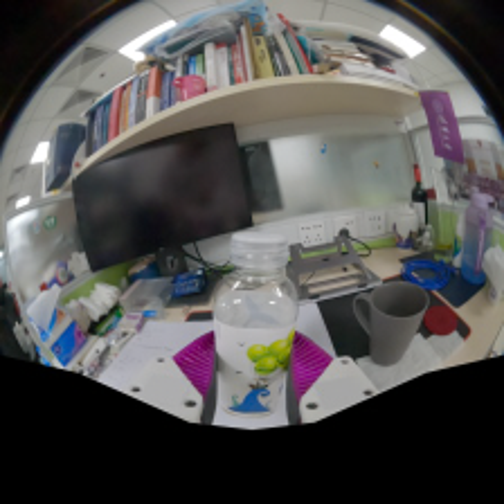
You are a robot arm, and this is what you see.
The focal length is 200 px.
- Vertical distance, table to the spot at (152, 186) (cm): 32.9
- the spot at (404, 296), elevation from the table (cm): 8.1
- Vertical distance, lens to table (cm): 24.3
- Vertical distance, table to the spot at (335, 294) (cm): 0.0
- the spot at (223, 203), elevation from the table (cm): 22.6
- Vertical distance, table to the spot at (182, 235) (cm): 16.9
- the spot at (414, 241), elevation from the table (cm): 3.4
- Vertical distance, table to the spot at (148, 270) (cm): 7.8
